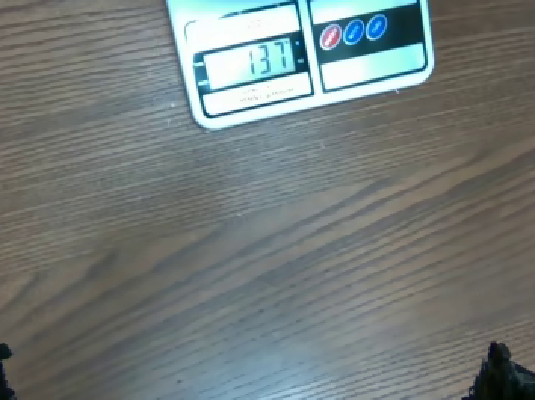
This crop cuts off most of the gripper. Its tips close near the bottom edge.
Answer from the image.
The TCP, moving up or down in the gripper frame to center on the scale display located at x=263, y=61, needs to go 2.2 cm up.
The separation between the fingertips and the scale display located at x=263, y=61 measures 23.1 cm.
